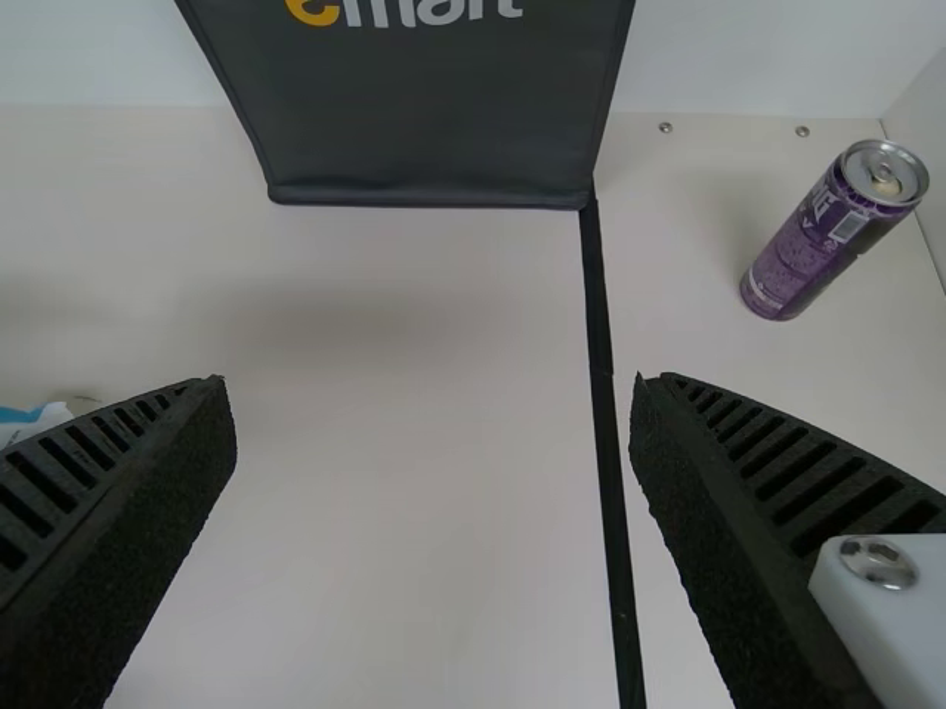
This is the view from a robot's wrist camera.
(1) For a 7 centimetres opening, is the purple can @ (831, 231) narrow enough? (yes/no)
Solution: Yes
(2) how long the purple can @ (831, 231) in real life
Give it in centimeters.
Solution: 15.9 centimetres
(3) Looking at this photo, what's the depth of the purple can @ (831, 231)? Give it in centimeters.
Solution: 39.2 centimetres
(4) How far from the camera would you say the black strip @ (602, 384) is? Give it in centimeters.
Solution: 46.7 centimetres
